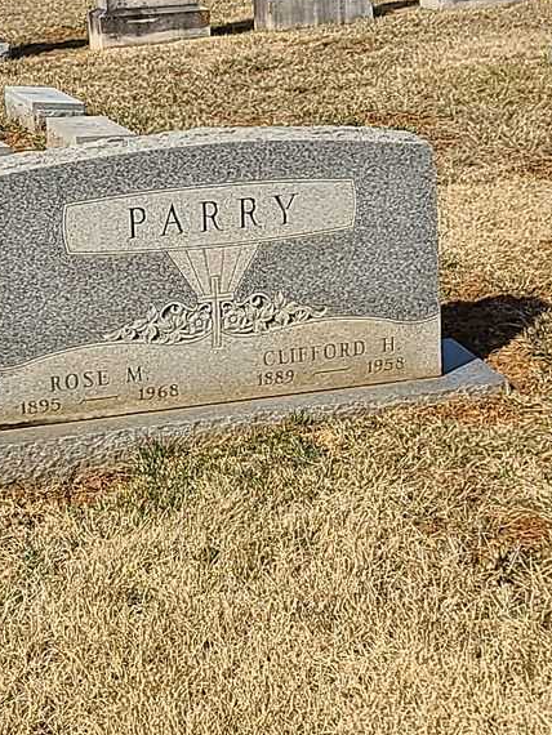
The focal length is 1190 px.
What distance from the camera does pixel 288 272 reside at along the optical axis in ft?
12.4

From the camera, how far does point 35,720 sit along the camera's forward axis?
260 cm

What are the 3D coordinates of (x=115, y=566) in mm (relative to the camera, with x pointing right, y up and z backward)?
(-425, -526, -3162)

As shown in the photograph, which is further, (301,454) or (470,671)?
(301,454)

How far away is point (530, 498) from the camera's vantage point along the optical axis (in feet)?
11.4

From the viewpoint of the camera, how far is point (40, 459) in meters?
3.61

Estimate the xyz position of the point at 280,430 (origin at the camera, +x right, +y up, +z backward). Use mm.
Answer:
(13, -199, -3849)

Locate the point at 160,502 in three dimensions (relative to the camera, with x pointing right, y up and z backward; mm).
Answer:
(-335, -389, -3459)

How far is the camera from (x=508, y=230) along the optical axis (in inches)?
235

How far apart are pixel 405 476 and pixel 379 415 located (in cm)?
40

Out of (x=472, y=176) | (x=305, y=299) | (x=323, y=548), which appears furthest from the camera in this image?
(x=472, y=176)

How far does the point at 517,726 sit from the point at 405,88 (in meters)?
7.64

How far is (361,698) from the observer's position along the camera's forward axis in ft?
8.74

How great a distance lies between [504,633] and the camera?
2.86 metres

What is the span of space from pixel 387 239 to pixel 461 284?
58.0 inches

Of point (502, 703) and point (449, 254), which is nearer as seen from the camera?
point (502, 703)

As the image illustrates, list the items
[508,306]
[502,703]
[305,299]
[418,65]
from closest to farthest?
[502,703] < [305,299] < [508,306] < [418,65]

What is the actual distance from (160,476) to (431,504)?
803mm

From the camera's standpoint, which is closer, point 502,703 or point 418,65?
point 502,703

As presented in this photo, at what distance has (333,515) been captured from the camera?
133 inches

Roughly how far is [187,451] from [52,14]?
14673mm

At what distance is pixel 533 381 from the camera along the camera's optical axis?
4.25 meters

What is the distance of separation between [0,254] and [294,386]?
106 cm
